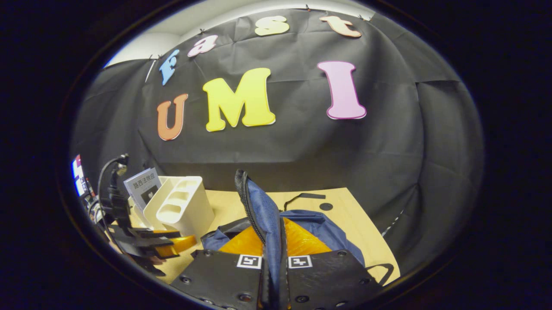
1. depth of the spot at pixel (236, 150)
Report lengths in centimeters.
61.7 cm
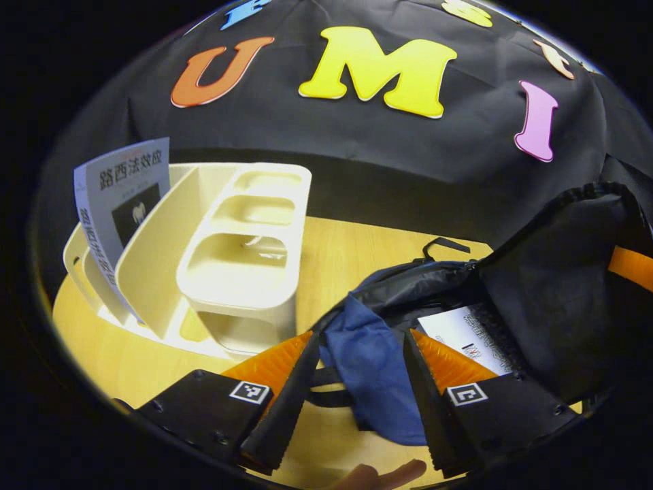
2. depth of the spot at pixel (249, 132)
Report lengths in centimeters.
43.3 cm
